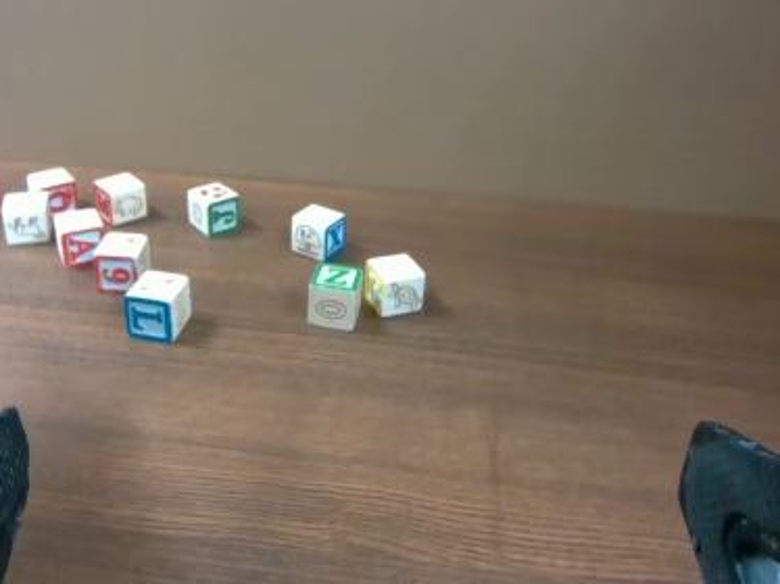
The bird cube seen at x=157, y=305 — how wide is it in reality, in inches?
1.6 inches
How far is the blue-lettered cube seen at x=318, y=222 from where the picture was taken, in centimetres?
50.9 centimetres
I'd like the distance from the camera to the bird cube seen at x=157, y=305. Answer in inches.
15.9 inches
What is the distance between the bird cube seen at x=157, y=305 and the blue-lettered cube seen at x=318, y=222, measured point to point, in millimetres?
146 millimetres
